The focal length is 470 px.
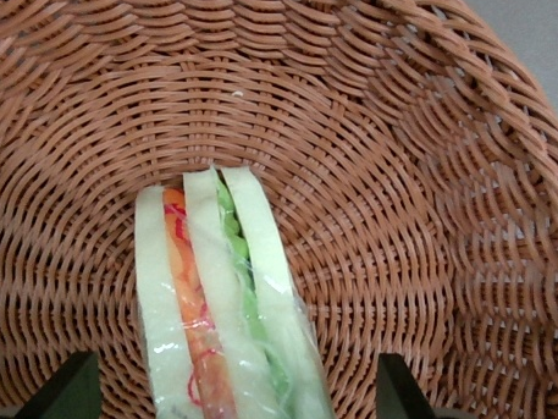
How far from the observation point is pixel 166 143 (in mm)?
201

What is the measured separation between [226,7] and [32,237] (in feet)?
0.42

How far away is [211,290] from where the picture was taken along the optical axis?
0.496 feet

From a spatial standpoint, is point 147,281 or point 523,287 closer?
point 147,281

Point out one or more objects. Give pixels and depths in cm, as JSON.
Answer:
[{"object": "sandwich", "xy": [230, 327], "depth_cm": 14.8}]

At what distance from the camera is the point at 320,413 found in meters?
0.15

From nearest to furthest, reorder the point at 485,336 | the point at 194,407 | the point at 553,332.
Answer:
the point at 194,407 < the point at 553,332 < the point at 485,336

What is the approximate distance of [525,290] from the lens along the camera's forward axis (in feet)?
0.59

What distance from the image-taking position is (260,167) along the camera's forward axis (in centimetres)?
20.4

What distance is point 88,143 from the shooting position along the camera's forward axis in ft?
0.66

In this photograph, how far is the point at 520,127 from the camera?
0.16 metres

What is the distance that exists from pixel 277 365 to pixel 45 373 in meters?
0.12

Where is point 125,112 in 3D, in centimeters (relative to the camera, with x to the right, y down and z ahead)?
(-6.5, -4.1, 19.9)

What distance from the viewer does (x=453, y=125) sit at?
0.18 metres

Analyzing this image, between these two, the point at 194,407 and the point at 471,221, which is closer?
the point at 194,407

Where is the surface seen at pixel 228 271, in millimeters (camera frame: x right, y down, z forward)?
(-16, 20, 153)

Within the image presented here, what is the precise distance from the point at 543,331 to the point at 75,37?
0.21 metres

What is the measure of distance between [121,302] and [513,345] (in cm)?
16.3
